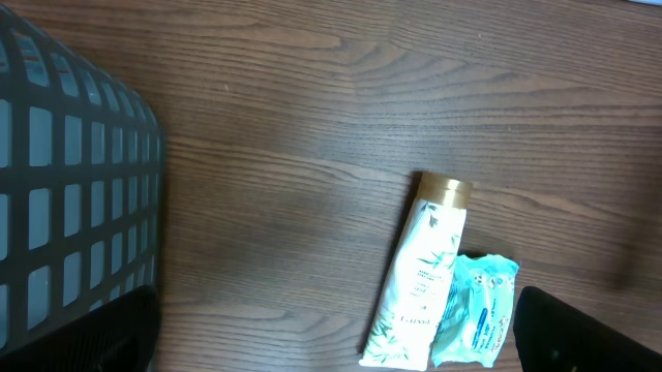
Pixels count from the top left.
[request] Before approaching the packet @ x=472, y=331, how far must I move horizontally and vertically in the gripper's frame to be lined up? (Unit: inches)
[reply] 5.4 inches right and 7.9 inches down
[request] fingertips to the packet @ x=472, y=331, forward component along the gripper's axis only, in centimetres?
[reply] Roughly 16.3 centimetres
